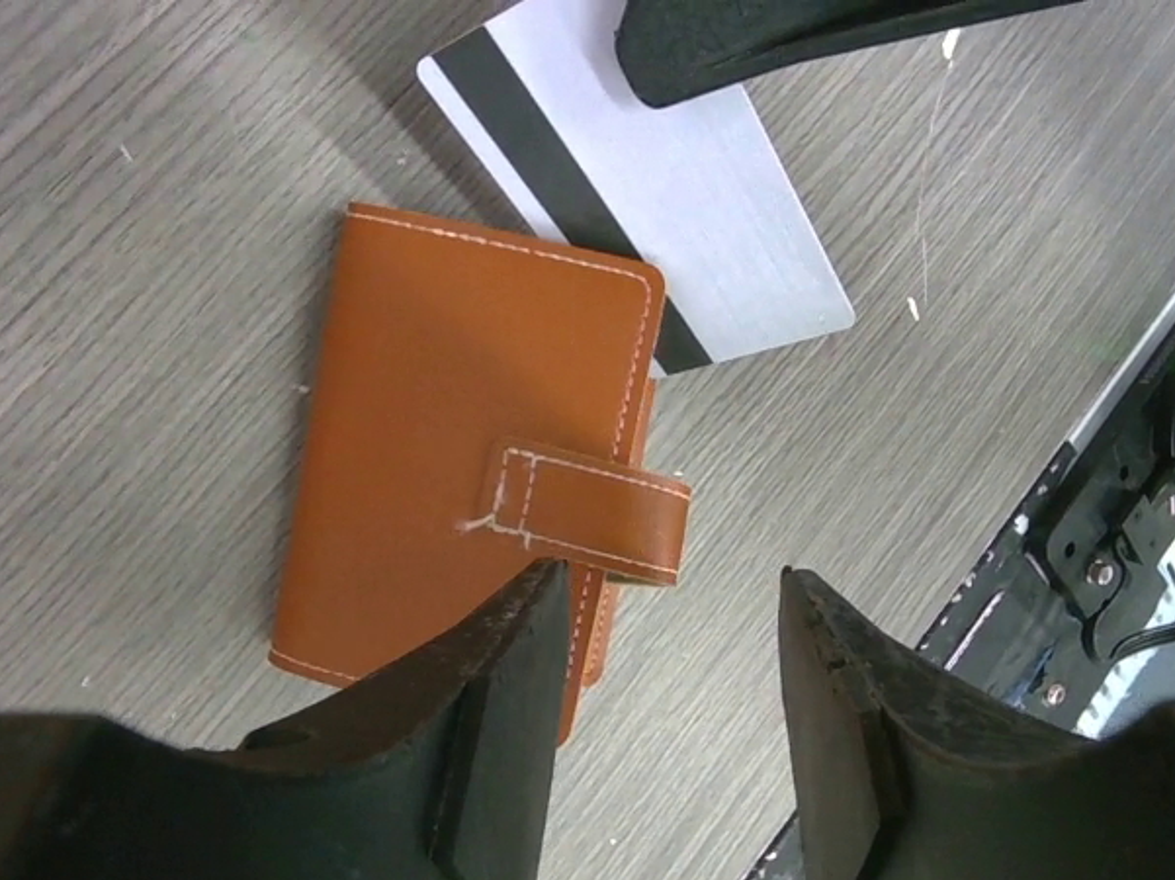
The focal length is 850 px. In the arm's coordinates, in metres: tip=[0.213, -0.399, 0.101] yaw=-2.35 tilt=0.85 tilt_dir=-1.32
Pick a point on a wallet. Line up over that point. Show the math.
Wallet: at (474, 474)
Spot straight below the gripper: (612, 546)
Gap right in the image ≈ -0.022 m
Gap up in the image ≈ 0.014 m
Image right, in the arm's axes = (cos(yaw), sin(yaw)) = (cos(-2.35), sin(-2.35)) = (-0.703, -0.711)
Image up, in the arm's axes = (-sin(yaw), cos(yaw)) = (0.711, -0.703)
Move = gap right · image right + gap up · image up = -0.022 · (-0.703, -0.711) + 0.014 · (0.711, -0.703) = (0.025, 0.006) m
New position = tip + move = (0.213, -0.399) + (0.025, 0.006) = (0.238, -0.393) m
Length of the move = √(0.025² + 0.006²) = 0.026 m
Already lined up (within 0.02 m)? 0.026 ≥ 0.02, so no
